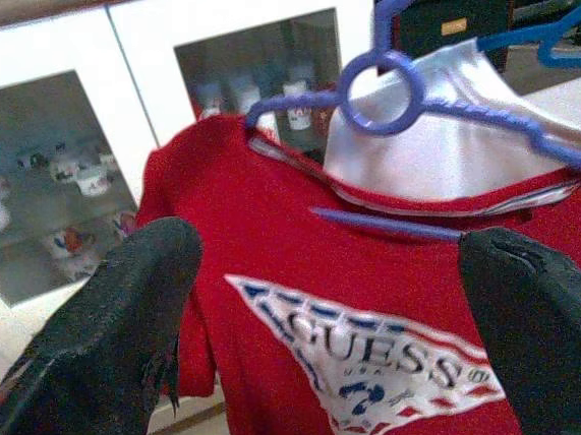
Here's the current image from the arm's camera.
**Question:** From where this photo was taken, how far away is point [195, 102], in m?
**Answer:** About 0.602 meters.

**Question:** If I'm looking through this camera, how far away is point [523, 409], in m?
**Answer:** About 0.076 meters.

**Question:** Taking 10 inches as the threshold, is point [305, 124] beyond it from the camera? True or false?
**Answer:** True.

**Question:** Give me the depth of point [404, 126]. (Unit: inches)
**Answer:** About 8.1 inches.

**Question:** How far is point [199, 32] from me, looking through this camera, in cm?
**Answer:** About 53.3 centimeters.

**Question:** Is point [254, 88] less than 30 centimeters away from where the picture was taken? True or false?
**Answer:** False.

